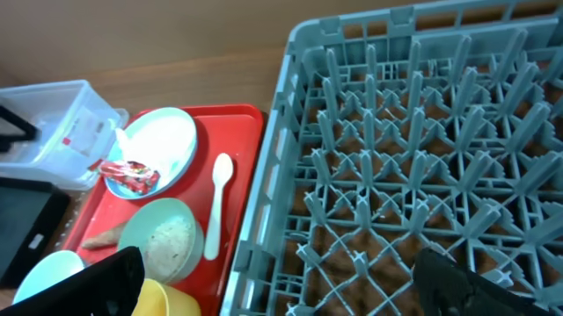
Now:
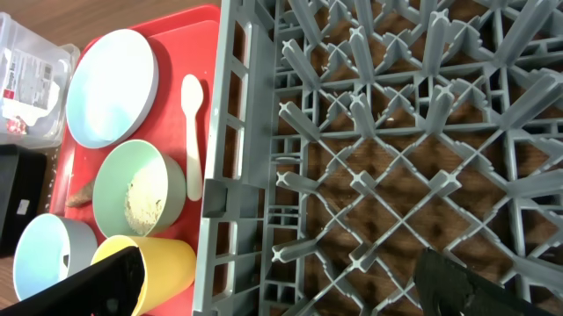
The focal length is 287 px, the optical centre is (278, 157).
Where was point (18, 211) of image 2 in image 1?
[31, 245]
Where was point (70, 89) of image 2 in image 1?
[115, 145]
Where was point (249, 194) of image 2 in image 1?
[263, 260]
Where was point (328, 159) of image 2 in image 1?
[331, 241]
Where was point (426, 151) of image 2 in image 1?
[408, 246]
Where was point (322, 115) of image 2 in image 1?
[329, 204]
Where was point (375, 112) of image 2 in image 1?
[371, 209]
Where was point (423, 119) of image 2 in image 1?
[407, 221]
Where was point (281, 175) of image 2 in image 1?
[301, 246]
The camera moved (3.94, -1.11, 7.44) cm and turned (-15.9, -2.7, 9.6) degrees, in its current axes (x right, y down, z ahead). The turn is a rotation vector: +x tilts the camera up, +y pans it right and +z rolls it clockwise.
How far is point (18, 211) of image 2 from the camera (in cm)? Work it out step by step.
In image 1: (31, 245)
Lens distortion: small
With the camera's turn undone = (31, 245) rotated by (15.9, 2.7, -9.6) degrees = (77, 196)
Parallax in x = 77 - 18 = 59 px
Pixels from centre = 77 - 278 = -201 px
Depth = (focal length × move right - pixels from centre × move ahead) / parallax = (287 × 3.94 - (-201) × 7.44) / 59 = (1130.78 - (-1495.44)) / 59 = 2626.22 / 59 = 44.5 cm
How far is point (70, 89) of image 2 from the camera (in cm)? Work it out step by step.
In image 1: (115, 145)
Lens distortion: small
With the camera's turn undone = (115, 145) rotated by (15.9, 2.7, -9.6) degrees = (120, 91)
Parallax in x = 120 - 70 = 50 px
Pixels from centre = 120 - 278 = -158 px
Depth = (focal length × move right - pixels from centre × move ahead) / parallax = (287 × 3.94 - (-158) × 7.44) / 50 = (1130.78 - (-1175.52)) / 50 = 2306.3 / 50 = 46.1 cm
